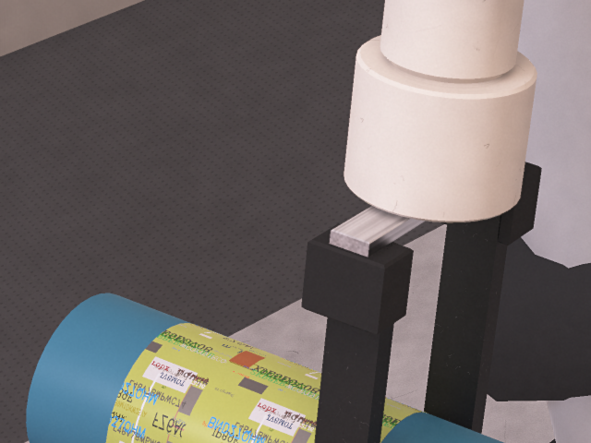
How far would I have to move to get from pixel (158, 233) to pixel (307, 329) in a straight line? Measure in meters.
1.91 metres

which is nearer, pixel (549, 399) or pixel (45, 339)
pixel (549, 399)

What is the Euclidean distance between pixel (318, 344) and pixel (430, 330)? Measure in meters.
0.07 metres

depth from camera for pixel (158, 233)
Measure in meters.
3.49 metres

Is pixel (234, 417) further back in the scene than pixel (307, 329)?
no

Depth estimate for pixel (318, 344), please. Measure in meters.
1.57 metres

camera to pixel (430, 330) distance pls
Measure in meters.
1.56 metres

